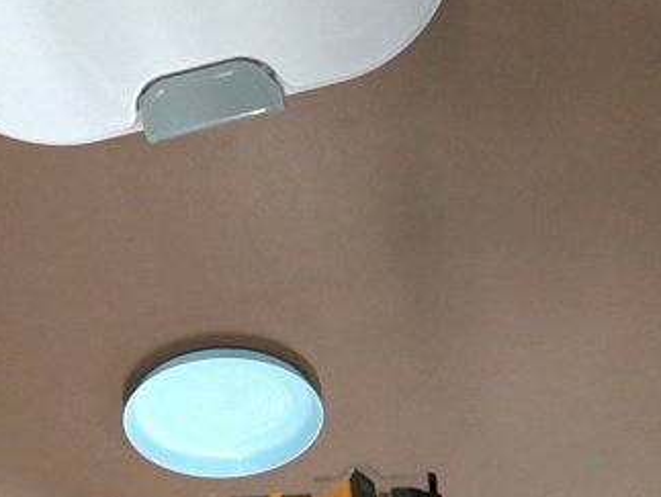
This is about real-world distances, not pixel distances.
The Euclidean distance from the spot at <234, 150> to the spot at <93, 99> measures 21 centimetres.
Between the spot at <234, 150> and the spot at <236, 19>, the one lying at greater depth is the spot at <234, 150>.
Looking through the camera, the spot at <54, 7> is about 32 centimetres away.
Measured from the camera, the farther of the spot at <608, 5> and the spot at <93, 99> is the spot at <608, 5>.
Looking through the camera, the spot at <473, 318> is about 69 centimetres away.
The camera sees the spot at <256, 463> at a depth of 78 centimetres.
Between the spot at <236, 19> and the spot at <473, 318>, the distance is 43 centimetres.
